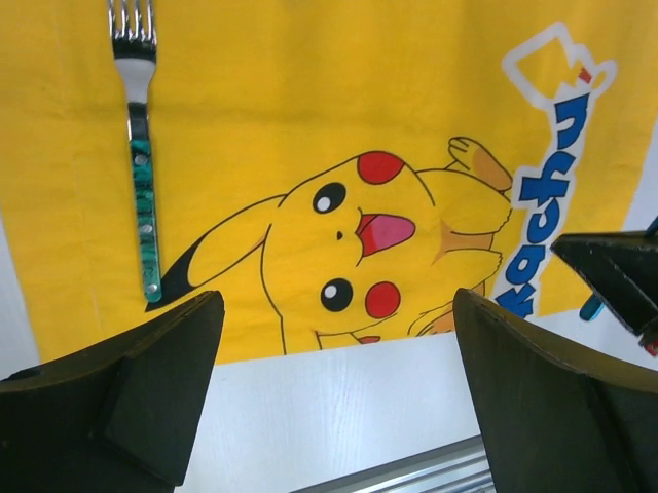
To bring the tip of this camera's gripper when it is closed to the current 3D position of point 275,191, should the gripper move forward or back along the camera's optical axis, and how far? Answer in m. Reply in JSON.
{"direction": "forward", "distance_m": 0.146}

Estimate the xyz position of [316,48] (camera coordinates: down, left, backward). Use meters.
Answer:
(-0.132, 0.012, -0.266)

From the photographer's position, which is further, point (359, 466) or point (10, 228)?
point (359, 466)

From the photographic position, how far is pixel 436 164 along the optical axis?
0.328 meters

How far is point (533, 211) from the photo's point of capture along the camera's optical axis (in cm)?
38.1

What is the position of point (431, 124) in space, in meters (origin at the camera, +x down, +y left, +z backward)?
(-0.096, -0.076, -0.313)

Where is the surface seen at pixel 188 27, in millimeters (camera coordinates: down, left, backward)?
(-132, 87, -239)

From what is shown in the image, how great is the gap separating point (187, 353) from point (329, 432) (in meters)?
0.338

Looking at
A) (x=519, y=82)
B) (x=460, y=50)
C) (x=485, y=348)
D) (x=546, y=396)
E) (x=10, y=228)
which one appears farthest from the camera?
(x=519, y=82)

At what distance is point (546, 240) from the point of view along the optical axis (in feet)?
1.325

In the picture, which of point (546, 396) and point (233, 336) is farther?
point (233, 336)

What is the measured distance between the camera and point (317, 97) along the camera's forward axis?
27.8 centimetres

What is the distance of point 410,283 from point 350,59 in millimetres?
197

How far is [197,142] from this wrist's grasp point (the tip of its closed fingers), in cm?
17.2

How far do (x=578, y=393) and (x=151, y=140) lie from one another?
10.33 inches

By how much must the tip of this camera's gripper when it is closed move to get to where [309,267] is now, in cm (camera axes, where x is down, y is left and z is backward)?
(-0.3, 2.1, -17.9)

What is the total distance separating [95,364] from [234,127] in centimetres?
21.6

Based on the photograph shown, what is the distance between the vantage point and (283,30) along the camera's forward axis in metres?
0.256

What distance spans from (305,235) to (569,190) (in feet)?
0.869

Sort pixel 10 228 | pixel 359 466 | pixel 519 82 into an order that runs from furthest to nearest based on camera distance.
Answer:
pixel 359 466, pixel 519 82, pixel 10 228

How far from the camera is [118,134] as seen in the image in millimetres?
249

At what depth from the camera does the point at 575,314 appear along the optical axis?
1.526 feet

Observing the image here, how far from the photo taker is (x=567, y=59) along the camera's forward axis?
13.05 inches

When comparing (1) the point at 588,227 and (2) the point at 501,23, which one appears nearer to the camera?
(2) the point at 501,23

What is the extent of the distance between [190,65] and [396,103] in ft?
0.474

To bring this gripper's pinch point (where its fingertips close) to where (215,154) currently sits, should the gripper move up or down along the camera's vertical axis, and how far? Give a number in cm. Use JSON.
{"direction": "up", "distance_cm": 8.2}

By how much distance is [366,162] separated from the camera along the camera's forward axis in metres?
0.309
